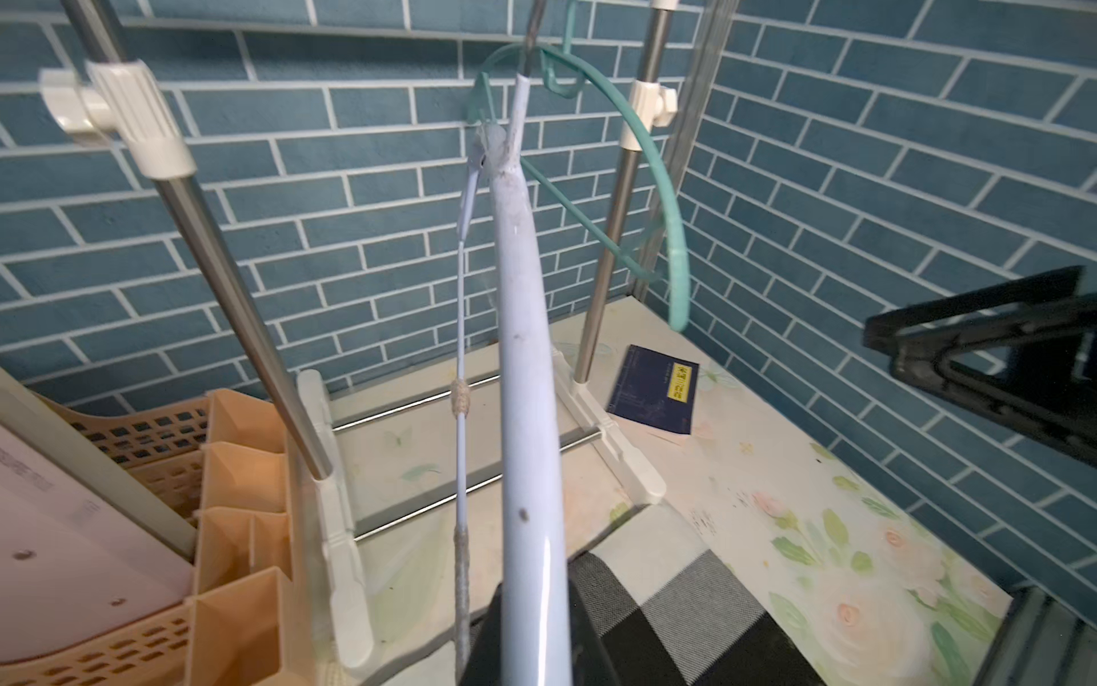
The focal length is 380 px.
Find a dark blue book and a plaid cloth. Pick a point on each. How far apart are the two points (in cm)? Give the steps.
Dark blue book: at (657, 379), depth: about 68.3 cm
Plaid cloth: at (683, 627), depth: about 41.2 cm
Gap in the image plane: about 24.6 cm
Depth gap = 68.3 - 41.2 = 27.1 cm
Straight-line distance = sqrt(gap in the image plane^2 + depth gap^2) = sqrt(24.6^2 + 27.1^2) = 36.6 cm
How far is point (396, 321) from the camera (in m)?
0.610
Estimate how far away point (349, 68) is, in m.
0.391
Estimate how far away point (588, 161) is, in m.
0.647
